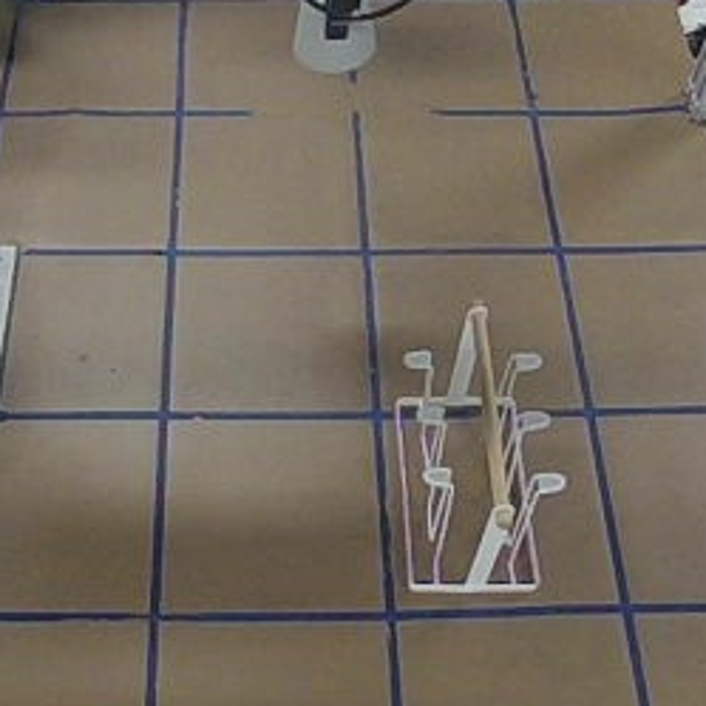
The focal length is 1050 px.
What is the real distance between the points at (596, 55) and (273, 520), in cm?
85.7
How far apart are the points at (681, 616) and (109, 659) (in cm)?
57.8
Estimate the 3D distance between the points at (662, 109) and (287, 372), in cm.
66.0
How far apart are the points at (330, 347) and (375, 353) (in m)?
0.053
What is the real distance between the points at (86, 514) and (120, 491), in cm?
4.4
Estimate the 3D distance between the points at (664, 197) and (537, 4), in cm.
39.3
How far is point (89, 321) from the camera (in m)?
1.252
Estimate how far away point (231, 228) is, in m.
1.319
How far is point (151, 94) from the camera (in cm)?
143.7
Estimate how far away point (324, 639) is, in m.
1.051
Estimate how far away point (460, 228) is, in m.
1.314
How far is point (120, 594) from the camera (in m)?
1.075
